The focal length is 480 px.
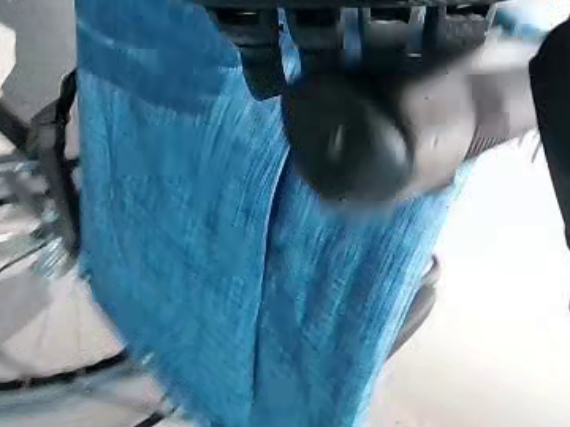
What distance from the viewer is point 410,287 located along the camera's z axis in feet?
0.767

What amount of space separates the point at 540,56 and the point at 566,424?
1595mm

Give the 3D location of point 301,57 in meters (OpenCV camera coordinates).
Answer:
(0.005, -0.044, 0.133)

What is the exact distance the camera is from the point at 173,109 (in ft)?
1.147

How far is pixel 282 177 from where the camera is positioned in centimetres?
28.0

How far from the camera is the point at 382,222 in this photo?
0.753ft

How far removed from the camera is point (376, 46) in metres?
0.137

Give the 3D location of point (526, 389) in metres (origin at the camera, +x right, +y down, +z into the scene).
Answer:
(0.733, 0.538, 1.413)

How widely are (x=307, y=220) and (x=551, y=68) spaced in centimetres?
20.0

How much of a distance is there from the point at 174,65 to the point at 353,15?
9.44 inches

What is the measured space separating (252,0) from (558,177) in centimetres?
6.9

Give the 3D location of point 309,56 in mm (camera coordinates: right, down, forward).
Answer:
(7, -43, 129)

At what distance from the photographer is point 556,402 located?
4.423 ft

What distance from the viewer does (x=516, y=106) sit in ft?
0.533

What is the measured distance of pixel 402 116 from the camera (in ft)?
0.417

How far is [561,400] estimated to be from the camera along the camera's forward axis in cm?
133.5

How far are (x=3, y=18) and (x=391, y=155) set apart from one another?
772 millimetres
